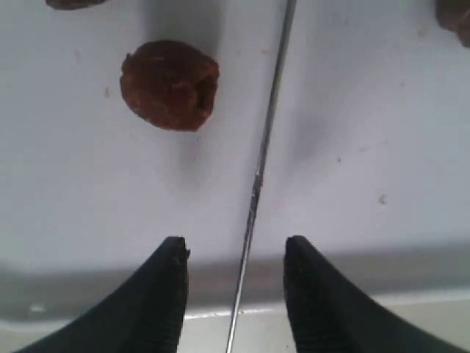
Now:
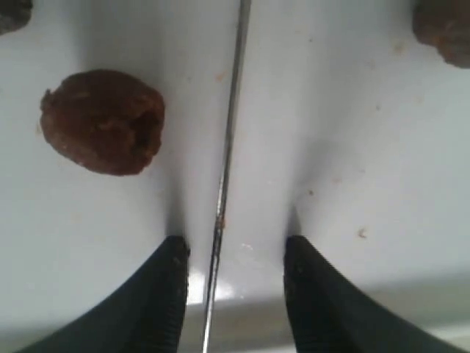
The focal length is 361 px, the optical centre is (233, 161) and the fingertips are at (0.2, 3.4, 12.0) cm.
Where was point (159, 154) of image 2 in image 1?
[211, 116]
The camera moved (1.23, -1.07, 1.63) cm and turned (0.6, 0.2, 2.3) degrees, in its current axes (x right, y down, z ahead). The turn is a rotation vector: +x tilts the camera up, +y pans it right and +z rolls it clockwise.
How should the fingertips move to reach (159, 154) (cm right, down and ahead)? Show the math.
In image 1: (211, 116)
Lens distortion: small
Corrected for the turn = (211, 116) rotated by (-0.6, -0.2, -2.3) degrees = (208, 121)
Parallax in x = 208 - 159 = 49 px
Pixels from centre = 208 - 233 = -25 px
Depth = (focal length · move right - pixels from centre · move ahead) / parallax = (361 · 1.23 - (-25) · 1.63) / 49 = (444.03 - (-40.75)) / 49 = 484.78 / 49 = 9.9 cm
Right of the camera = (x - centre x) · depth / focal length = (159 - 233) · 9.9 / 361 = -2.0 cm
Down from the camera = (y - centre y) · depth / focal length = (154 - 161) · 9.9 / 361 = -0.2 cm
Offset = (right, down, depth) - fingertips = (-2.0, -0.2, 9.9) - (0.2, 3.4, 12.0) = (-2.2, -3.6, -2.1) cm
Between the fingers? no
